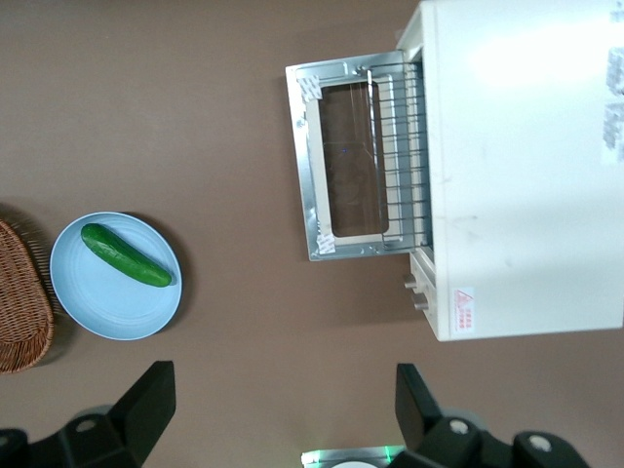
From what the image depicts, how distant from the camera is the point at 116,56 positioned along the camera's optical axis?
1.854ft

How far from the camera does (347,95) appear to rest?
1.863 feet

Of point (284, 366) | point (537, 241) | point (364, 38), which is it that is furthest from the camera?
point (284, 366)

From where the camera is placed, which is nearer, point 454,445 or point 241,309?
point 454,445

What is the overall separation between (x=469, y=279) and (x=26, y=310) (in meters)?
0.73

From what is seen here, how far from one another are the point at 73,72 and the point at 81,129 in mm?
84

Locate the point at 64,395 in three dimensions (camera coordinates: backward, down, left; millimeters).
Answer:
(-706, 306, 477)

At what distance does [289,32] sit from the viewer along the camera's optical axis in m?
0.55

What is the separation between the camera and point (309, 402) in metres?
0.69

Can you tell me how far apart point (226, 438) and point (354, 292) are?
15.00 inches

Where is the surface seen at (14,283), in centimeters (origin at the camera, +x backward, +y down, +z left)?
(-64.5, 8.5, 52.4)

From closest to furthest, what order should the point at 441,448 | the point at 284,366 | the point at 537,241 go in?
the point at 441,448, the point at 537,241, the point at 284,366

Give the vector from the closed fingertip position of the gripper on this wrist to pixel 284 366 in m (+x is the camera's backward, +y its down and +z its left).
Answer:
(-0.517, 0.183, 0.048)

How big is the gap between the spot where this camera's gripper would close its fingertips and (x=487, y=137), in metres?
0.32

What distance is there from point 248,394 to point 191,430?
0.14m

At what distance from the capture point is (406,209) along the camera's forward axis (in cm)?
56.5

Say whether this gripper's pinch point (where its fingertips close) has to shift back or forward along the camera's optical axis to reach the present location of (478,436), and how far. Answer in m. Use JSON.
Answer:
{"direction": "back", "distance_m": 0.064}

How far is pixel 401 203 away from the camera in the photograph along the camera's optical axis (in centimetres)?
56.4

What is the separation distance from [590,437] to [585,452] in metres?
0.03

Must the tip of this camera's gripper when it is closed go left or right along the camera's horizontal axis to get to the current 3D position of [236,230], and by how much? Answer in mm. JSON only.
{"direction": "left", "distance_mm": 122}

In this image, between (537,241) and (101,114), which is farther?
(101,114)

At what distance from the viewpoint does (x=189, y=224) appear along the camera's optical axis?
24.42 inches

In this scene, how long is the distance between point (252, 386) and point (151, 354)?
0.627ft

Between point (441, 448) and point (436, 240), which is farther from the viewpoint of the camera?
point (436, 240)

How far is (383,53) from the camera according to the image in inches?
20.26

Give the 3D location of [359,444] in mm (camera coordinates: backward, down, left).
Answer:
(-702, 395, -81)

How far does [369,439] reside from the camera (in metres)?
0.70
